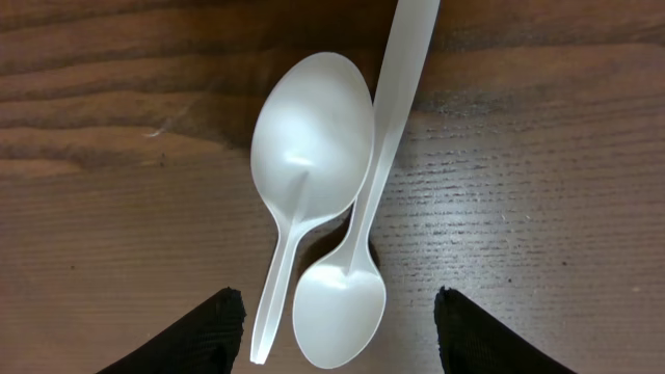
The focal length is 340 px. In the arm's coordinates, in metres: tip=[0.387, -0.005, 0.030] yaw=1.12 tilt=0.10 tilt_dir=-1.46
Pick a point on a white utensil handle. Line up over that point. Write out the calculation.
White utensil handle: pixel (414, 20)
Spot straight below the gripper: (340, 233)
Offset right in the image ~ 0.020 m
Offset up in the image ~ 0.072 m
Image right, in the arm's axes = (cos(yaw), sin(yaw)) = (cos(1.12), sin(1.12)) = (0.436, 0.900)
Image up, in the arm's axes = (-sin(yaw), cos(yaw)) = (-0.900, 0.436)
Move = offset right * image right + offset up * image up = 0.020 * (0.436, 0.900) + 0.072 * (-0.900, 0.436) = (-0.056, 0.049) m
Goal = tip + move = (0.387, -0.005) + (-0.056, 0.049) = (0.331, 0.044) m
Distance to move = sqrt((-0.056)**2 + 0.049**2) = 0.074 m
Lined up before the move (within 0.02 m)? 0.074 >= 0.02, so no
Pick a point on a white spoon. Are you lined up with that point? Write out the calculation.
White spoon: pixel (313, 140)
Spot straight below the gripper: (340, 233)
Offset right in the image ~ -0.008 m
Offset up in the image ~ 0.039 m
Image right, in the arm's axes = (cos(yaw), sin(yaw)) = (cos(1.12), sin(1.12)) = (0.436, 0.900)
Image up, in the arm's axes = (-sin(yaw), cos(yaw)) = (-0.900, 0.436)
Move = offset right * image right + offset up * image up = -0.008 * (0.436, 0.900) + 0.039 * (-0.900, 0.436) = (-0.039, 0.010) m
Goal = tip + move = (0.387, -0.005) + (-0.039, 0.010) = (0.348, 0.005) m
Distance to move = sqrt((-0.039)**2 + 0.010**2) = 0.040 m
Lined up (within 0.02 m)? 0.040 >= 0.02, so no
